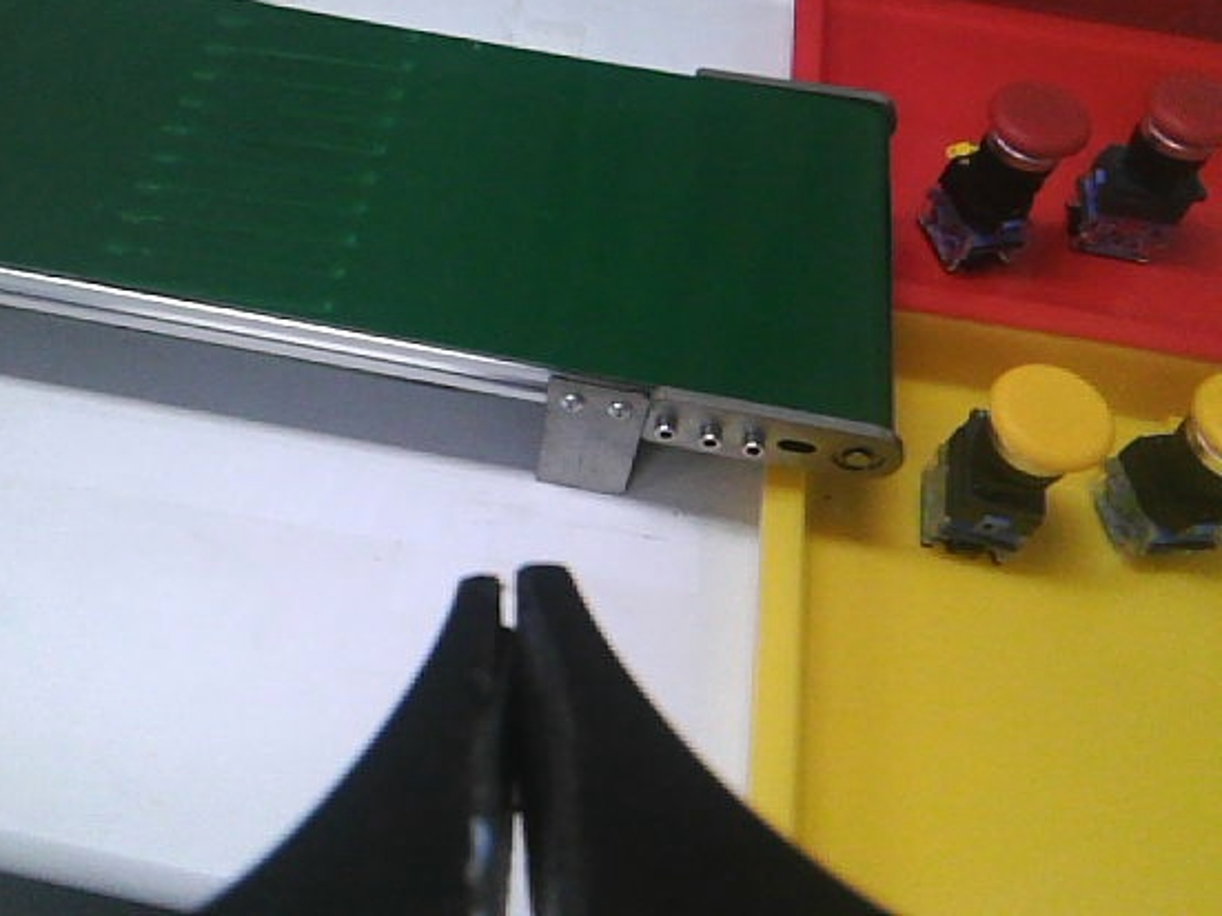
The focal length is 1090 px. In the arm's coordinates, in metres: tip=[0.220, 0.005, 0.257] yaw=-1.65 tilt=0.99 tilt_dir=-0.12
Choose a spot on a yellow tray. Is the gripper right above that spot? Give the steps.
Yellow tray: pixel (1001, 741)
Going straight down, the gripper lands: below the picture
Gap right in the picture ~ 0.165 m
Gap up in the picture ~ 0.065 m
Picture right, in the arm's axes = (cos(yaw), sin(yaw)) = (cos(-1.65), sin(-1.65)) = (-0.079, -0.997)
Picture up, in the arm's axes = (-sin(yaw), cos(yaw)) = (0.997, -0.079)
Move = gap right * picture right + gap up * picture up = 0.165 * (-0.079, -0.997) + 0.065 * (0.997, -0.079) = (0.052, -0.170) m
Goal = tip + move = (0.220, 0.005) + (0.052, -0.170) = (0.272, -0.165) m
Length of the move = sqrt(0.052**2 + (-0.170)**2) = 0.178 m
Lined up (within 0.02 m)? 0.178 >= 0.02, so no
